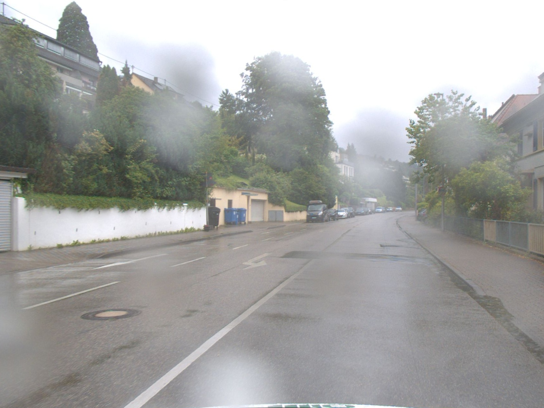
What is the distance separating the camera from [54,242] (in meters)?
19.5

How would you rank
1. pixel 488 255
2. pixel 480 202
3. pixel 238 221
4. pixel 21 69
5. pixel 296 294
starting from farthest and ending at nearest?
pixel 238 221, pixel 480 202, pixel 21 69, pixel 488 255, pixel 296 294

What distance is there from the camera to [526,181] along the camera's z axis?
29.2 metres

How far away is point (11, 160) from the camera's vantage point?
712 inches

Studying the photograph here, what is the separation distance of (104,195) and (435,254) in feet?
45.0

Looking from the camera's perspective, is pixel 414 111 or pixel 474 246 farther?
pixel 414 111

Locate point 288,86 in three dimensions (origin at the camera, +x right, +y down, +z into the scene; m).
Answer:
(2.20, -15.21, 74.76)

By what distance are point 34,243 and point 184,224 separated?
13590 mm

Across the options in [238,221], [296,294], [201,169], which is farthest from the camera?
[238,221]

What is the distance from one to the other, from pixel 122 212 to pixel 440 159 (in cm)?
1709

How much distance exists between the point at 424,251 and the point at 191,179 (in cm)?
1674

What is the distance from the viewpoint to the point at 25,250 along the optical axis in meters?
17.9

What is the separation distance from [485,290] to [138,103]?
2908 centimetres

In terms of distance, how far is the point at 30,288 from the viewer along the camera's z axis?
18.1 meters

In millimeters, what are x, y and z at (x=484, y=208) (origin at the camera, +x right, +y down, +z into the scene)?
(10148, 217, 26032)

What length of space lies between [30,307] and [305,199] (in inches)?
2195

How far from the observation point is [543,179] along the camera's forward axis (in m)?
28.6

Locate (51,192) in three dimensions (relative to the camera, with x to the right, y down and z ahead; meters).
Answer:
(-7.94, -0.38, 19.89)

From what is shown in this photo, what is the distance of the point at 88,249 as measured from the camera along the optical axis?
21.7 meters

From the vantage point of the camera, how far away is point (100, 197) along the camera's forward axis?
23.1 meters

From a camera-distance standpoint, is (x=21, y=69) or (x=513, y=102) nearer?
(x=21, y=69)

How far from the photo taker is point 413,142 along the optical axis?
1143 inches

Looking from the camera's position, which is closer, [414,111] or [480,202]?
[480,202]
